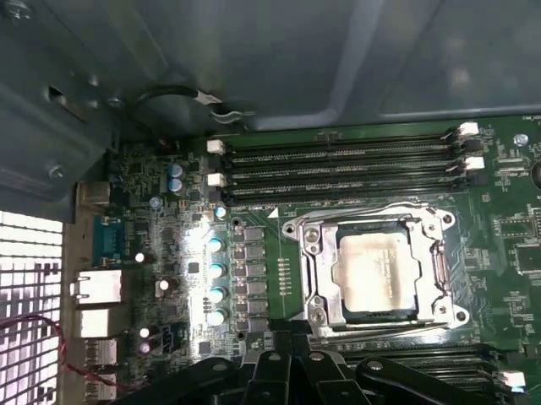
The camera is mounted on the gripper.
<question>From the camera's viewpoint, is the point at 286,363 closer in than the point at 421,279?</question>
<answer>Yep</answer>
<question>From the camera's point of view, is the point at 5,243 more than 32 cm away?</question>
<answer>Nope</answer>
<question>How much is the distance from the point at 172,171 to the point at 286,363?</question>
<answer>13.8 cm</answer>
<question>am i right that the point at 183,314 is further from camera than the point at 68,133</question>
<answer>Yep</answer>
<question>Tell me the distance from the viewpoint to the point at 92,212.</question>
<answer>19.6 cm</answer>
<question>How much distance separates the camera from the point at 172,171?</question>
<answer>20.6 cm</answer>
